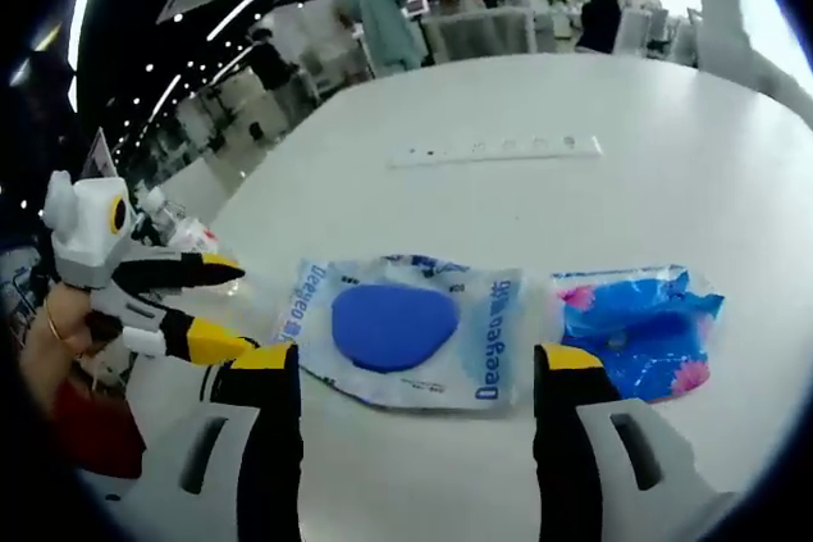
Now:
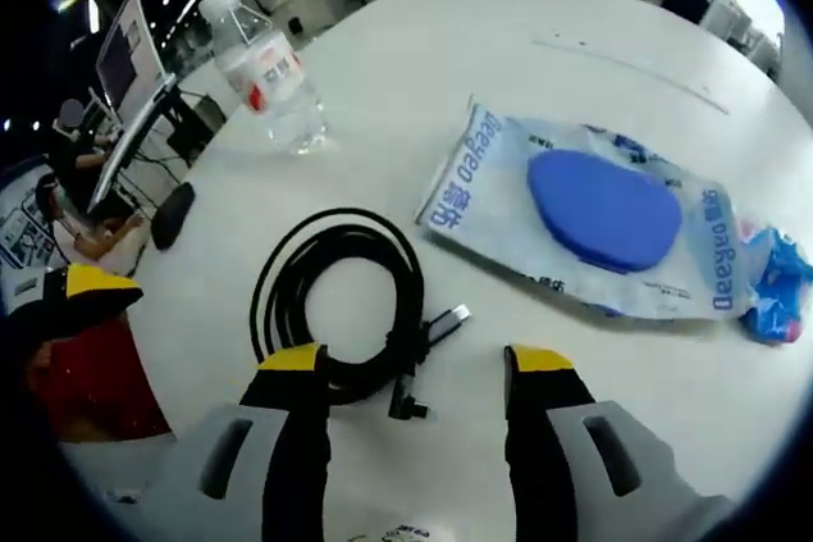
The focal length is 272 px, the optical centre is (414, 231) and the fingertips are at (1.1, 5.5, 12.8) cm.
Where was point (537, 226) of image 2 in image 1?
[332, 345]
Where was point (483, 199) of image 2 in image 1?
[308, 328]
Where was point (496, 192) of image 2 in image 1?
[315, 324]
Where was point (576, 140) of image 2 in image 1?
[376, 272]
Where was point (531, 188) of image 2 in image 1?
[332, 321]
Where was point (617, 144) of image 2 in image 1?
[415, 263]
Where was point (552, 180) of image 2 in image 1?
[346, 313]
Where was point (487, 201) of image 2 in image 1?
[310, 330]
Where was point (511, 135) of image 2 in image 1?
[329, 279]
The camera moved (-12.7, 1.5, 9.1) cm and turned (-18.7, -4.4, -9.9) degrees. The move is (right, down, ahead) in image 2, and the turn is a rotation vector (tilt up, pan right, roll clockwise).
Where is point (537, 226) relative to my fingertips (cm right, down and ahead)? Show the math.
In image 1: (332, 345)
Lens distortion: too large to triangulate
Depth by eye ~ 13.6 cm
Right of the camera ~ 6.6 cm
Down from the camera ~ -0.3 cm
Offset = (right, down, depth) - fingertips = (6.6, -0.3, 13.6) - (1.1, 5.5, 12.8) = (5.5, -5.8, 0.8) cm
Between the fingers? no
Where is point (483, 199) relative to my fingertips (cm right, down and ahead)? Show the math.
In image 1: (308, 328)
Lens distortion: too large to triangulate
Depth by eye ~ 15.3 cm
Right of the camera = (x - centre x) * depth / focal length = (483 - 414) * 15.3 / 272 = 3.9 cm
Down from the camera = (y - centre y) * depth / focal length = (199 - 231) * 15.3 / 272 = -1.8 cm
Offset = (right, down, depth) - fingertips = (3.9, -1.8, 15.3) - (1.1, 5.5, 12.8) = (2.8, -7.3, 2.5) cm
Between the fingers? no
